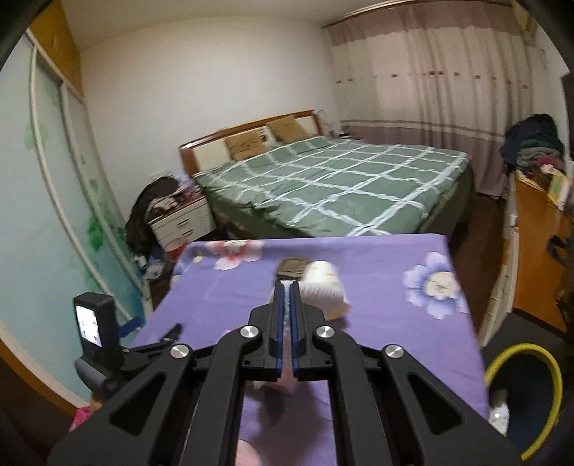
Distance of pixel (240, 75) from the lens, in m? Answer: 2.097 m
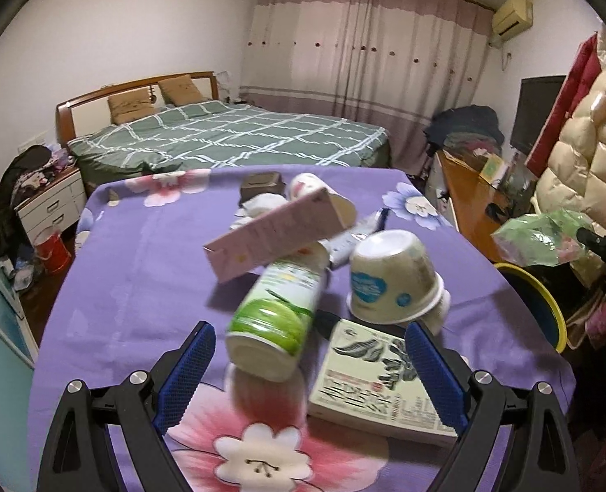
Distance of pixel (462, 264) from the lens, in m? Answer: 0.306 m
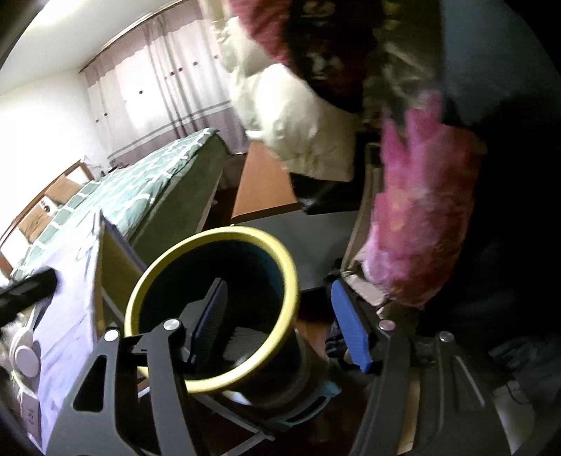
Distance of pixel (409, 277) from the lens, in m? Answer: 0.126 m
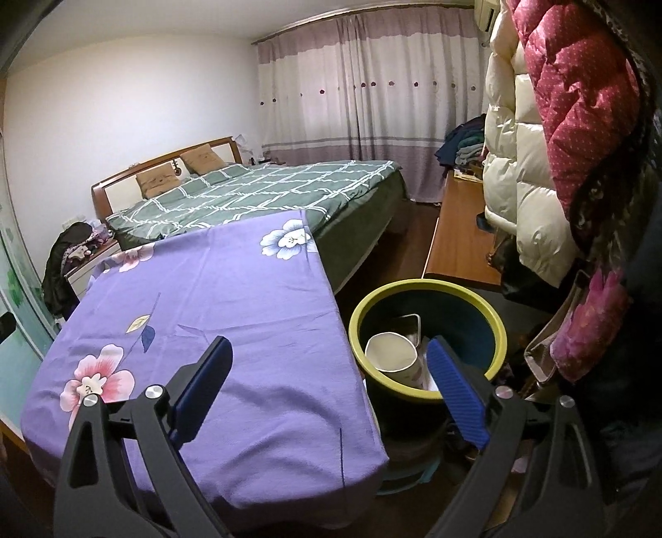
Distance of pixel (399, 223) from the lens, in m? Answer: 2.405 m
